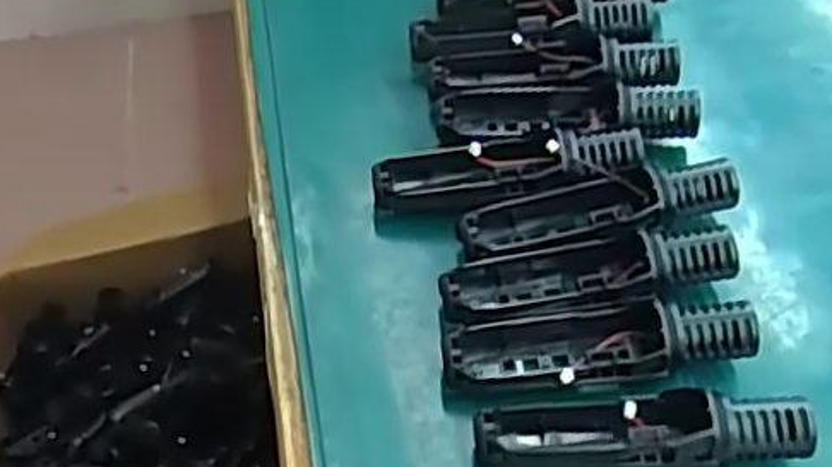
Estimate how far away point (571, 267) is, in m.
0.420
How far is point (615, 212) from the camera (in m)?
0.437
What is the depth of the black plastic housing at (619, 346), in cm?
40.9
